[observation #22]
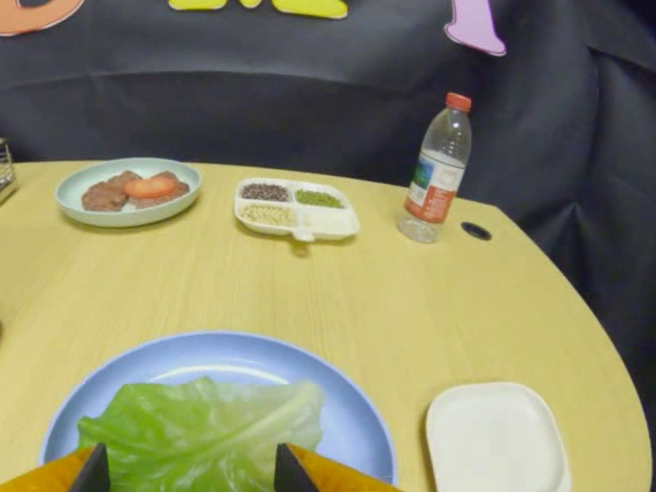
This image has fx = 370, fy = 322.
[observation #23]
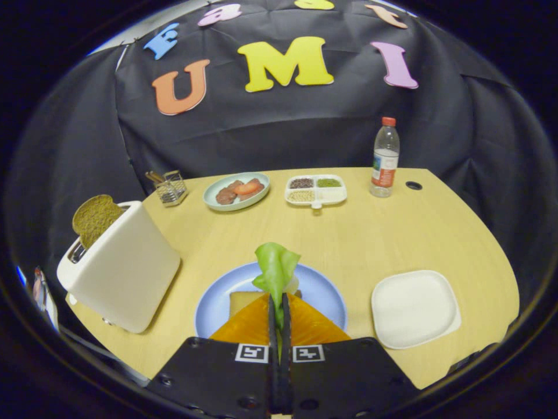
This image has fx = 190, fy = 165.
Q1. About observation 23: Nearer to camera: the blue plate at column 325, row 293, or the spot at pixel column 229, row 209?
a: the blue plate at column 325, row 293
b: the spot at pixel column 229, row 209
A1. a: the blue plate at column 325, row 293

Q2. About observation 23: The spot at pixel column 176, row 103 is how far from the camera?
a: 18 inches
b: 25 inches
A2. b: 25 inches

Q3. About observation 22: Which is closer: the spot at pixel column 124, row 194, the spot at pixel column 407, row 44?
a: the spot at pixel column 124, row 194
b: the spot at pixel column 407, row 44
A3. a: the spot at pixel column 124, row 194

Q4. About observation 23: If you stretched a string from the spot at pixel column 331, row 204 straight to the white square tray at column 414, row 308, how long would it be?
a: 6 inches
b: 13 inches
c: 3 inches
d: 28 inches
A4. b: 13 inches

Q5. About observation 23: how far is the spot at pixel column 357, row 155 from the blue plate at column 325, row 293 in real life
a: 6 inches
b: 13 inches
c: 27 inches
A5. c: 27 inches

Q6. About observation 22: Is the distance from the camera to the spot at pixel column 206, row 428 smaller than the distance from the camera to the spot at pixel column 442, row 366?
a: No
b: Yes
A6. b: Yes

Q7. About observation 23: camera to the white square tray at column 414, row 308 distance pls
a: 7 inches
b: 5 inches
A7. a: 7 inches

